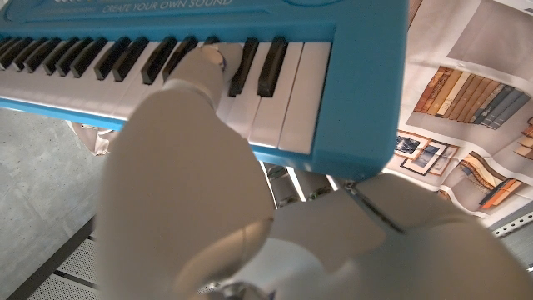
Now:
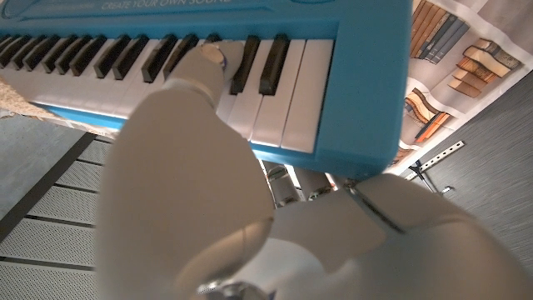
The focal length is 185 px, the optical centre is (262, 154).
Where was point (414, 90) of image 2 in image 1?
[471, 153]
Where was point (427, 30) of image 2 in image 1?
[480, 98]
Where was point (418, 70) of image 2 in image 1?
[474, 134]
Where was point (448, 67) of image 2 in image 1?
[511, 133]
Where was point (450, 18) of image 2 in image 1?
[505, 89]
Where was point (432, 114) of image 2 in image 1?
[499, 180]
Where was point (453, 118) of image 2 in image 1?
[527, 186]
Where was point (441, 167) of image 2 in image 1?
[519, 238]
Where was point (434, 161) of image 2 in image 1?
[508, 228]
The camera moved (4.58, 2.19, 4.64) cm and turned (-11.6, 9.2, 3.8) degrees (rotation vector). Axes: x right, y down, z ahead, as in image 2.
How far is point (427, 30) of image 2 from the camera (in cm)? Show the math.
In image 1: (480, 98)
Lens distortion: small, but non-square pixels can throw off triangulation
Depth by eye ≈ 45.0 cm
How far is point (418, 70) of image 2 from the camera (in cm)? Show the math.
In image 1: (474, 134)
Lens distortion: small, but non-square pixels can throw off triangulation
Depth by eye ≈ 50.9 cm
